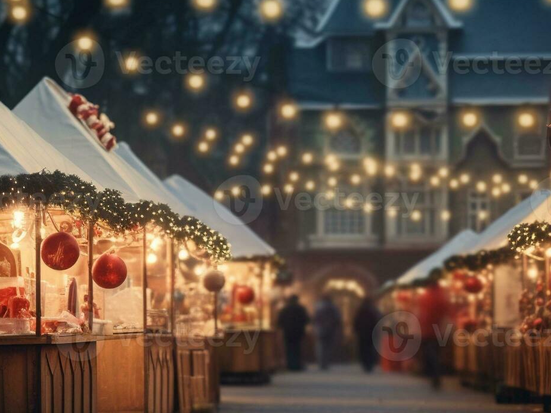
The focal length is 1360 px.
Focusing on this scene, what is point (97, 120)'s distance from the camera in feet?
60.4

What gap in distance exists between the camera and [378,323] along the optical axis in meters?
41.3

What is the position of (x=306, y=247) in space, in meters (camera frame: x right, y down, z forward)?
(1.22, 1.62, 54.59)

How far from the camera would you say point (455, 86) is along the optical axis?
54.3 m

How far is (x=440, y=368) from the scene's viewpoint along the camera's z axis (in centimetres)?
2946

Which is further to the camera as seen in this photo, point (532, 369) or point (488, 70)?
point (488, 70)

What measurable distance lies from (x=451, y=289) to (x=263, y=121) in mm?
27012

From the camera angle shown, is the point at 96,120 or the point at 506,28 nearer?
the point at 96,120

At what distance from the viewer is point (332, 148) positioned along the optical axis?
5425 centimetres

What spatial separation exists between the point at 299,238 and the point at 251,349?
25.3 m

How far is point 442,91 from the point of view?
53.9 meters

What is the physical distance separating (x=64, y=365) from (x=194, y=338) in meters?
5.61

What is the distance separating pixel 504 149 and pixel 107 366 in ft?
135

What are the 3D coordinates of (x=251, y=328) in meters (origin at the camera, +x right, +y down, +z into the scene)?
(-0.53, 2.66, 29.63)

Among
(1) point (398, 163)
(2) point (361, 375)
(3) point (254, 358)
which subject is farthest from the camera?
(1) point (398, 163)

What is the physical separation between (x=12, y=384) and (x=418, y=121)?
43656 millimetres

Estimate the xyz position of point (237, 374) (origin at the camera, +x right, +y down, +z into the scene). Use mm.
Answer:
(-844, 3751, 30371)

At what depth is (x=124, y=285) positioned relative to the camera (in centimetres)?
1712

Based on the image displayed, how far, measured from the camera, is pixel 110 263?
13677mm

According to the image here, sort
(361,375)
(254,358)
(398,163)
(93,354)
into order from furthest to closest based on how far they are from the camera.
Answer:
1. (398,163)
2. (361,375)
3. (254,358)
4. (93,354)

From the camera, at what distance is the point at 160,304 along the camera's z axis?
1930 cm

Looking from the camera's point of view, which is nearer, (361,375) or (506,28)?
(361,375)

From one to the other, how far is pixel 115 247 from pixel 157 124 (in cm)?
1451
